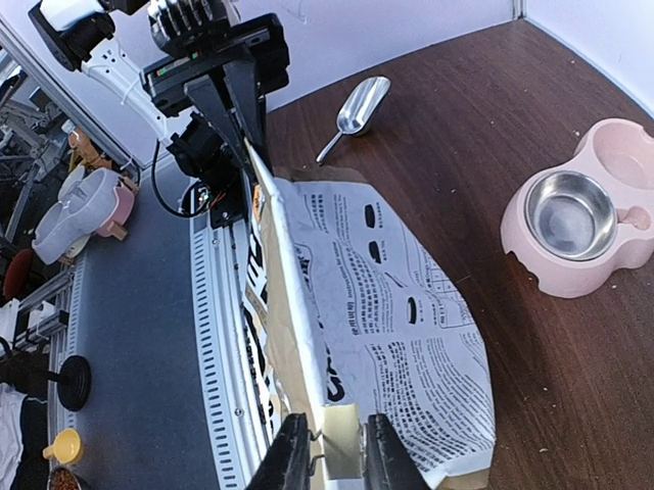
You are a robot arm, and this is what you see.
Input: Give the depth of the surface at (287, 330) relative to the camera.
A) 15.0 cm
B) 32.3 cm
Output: A)
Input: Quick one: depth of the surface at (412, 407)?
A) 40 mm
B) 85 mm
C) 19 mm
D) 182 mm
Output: D)
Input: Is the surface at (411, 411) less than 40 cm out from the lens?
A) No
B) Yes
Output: B)
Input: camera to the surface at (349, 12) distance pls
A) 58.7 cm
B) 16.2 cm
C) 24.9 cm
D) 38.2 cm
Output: A)
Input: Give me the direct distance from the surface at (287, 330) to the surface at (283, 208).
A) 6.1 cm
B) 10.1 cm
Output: A)
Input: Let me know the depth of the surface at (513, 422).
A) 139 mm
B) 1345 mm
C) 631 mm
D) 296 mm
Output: D)
